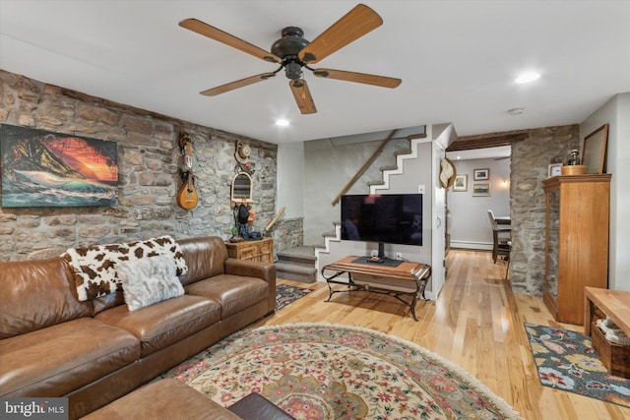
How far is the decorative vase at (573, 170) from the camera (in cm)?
312.5
